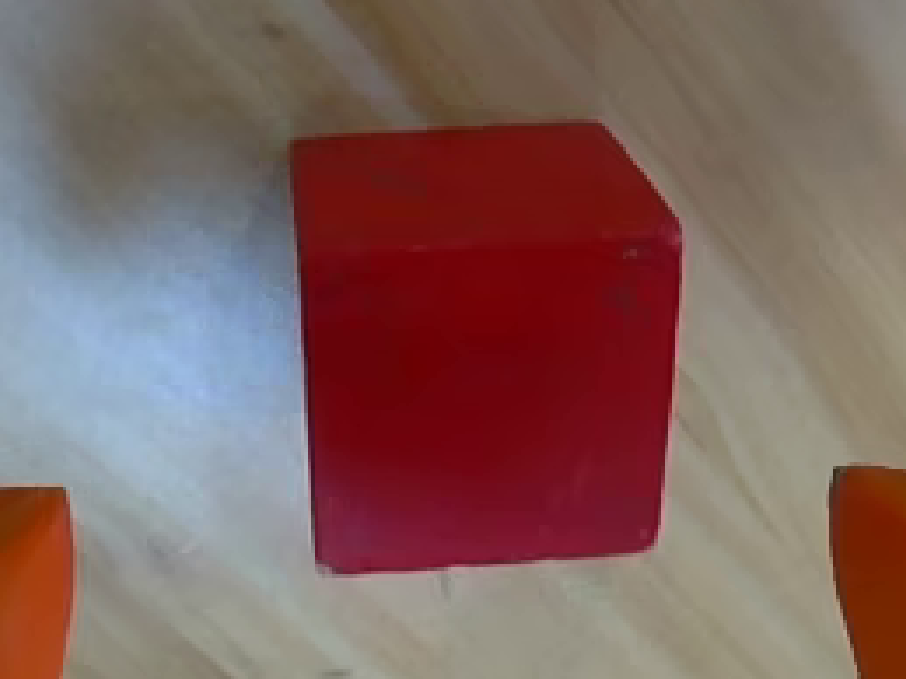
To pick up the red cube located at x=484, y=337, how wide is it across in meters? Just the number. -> 0.039
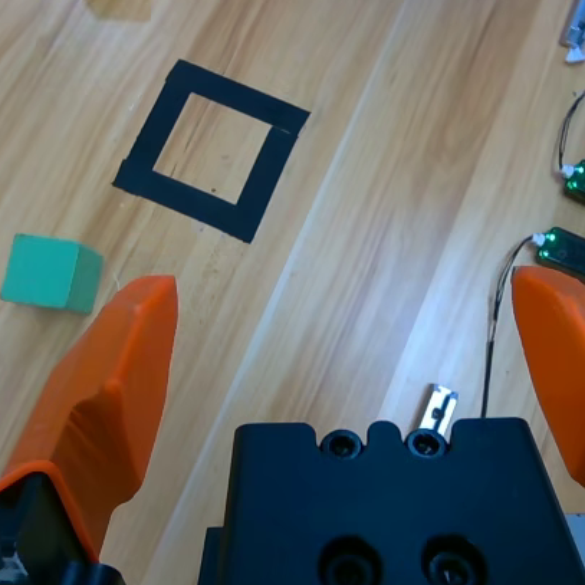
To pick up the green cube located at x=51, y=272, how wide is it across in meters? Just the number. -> 0.055
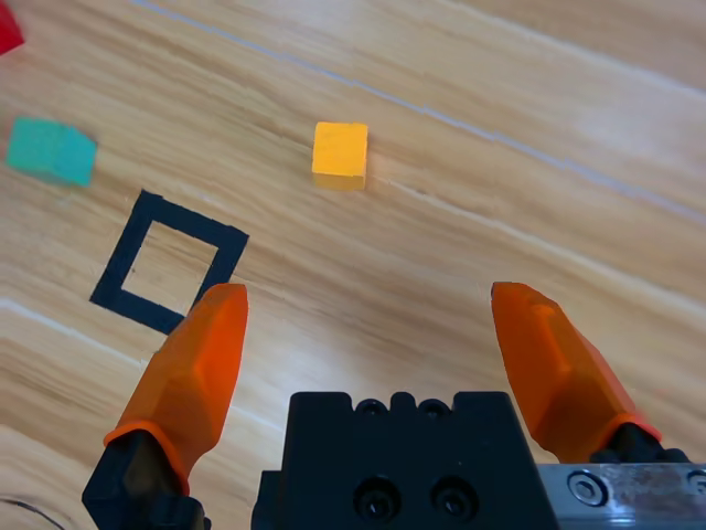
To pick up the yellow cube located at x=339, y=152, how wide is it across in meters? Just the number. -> 0.040
